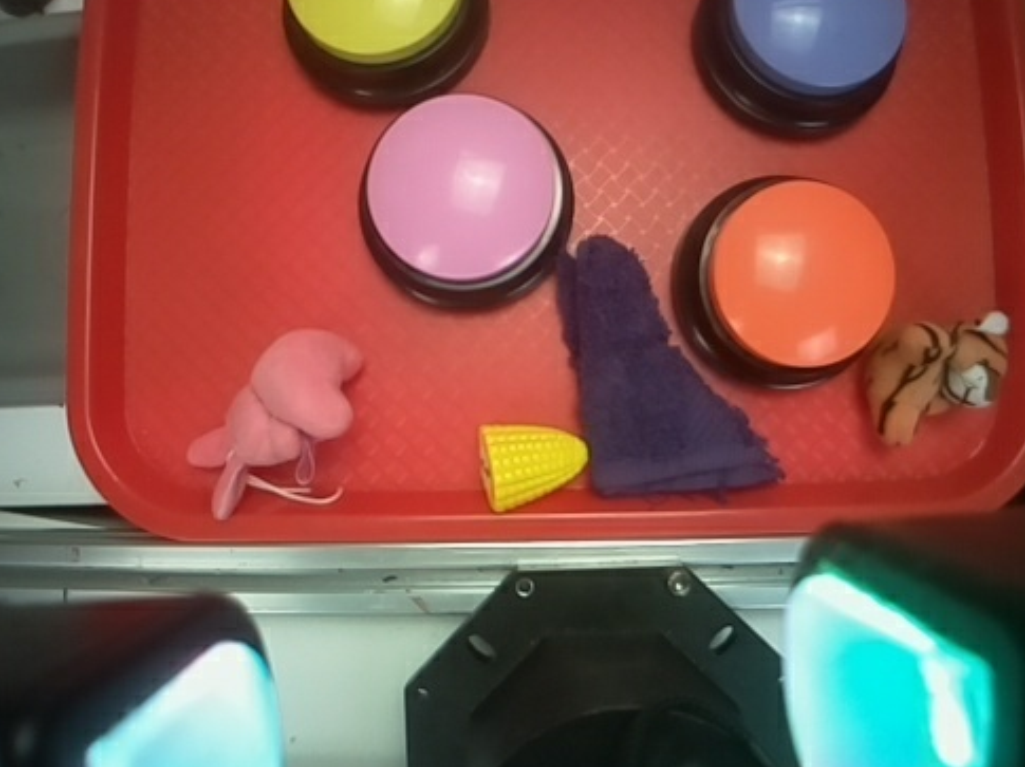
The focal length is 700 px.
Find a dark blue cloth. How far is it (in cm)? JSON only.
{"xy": [643, 387], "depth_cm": 28.4}
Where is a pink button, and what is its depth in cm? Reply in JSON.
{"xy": [463, 191], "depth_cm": 26.5}
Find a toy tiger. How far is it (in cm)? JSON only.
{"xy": [933, 375], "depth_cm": 27.4}
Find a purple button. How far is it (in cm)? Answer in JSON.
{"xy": [814, 11], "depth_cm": 26.3}
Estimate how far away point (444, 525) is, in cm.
27.7
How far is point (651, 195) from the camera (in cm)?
29.5
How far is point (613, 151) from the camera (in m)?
0.296
